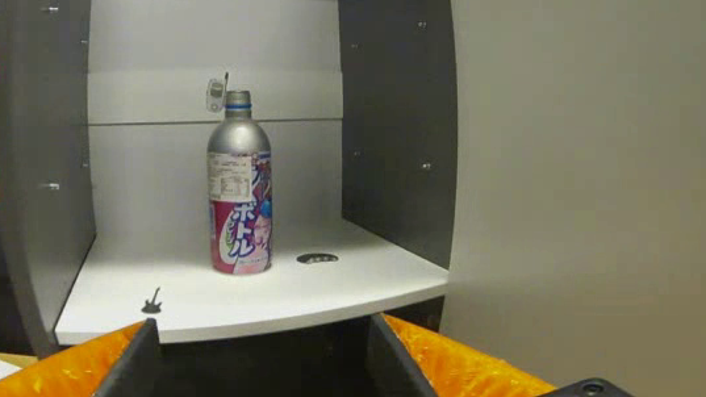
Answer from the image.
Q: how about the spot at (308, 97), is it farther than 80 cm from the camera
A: No
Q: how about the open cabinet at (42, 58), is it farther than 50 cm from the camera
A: No
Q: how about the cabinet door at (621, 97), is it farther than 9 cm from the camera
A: Yes
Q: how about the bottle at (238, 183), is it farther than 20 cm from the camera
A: Yes
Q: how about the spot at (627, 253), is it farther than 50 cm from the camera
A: No
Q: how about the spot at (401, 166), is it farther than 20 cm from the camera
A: Yes
